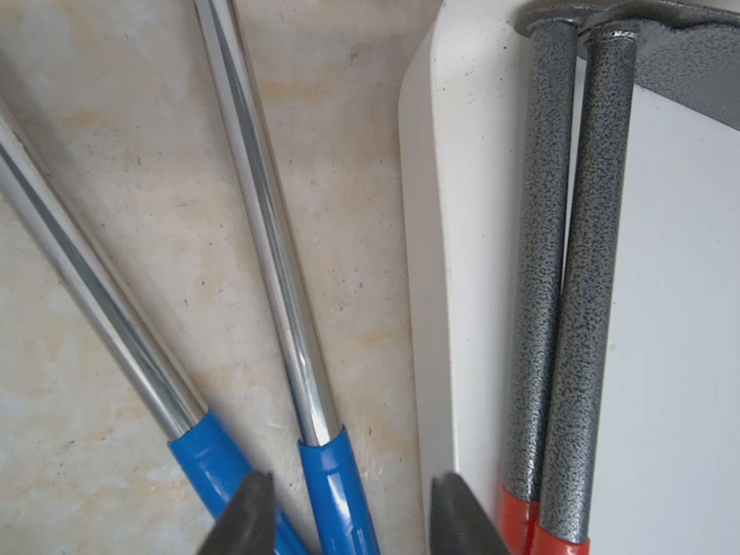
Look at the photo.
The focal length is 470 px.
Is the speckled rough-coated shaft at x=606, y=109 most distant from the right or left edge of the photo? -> Left.
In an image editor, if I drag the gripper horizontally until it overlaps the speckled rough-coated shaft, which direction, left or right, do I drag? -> Right.
